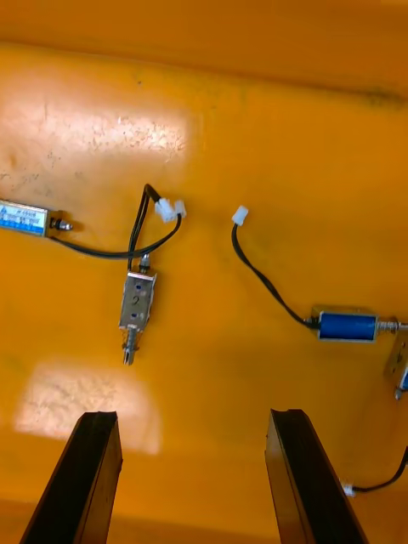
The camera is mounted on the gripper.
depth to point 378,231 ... 17 centimeters.
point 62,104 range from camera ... 16 centimeters.
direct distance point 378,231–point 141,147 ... 13 centimeters.
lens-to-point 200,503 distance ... 21 centimeters.
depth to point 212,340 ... 19 centimeters.
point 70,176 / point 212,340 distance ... 12 centimeters.
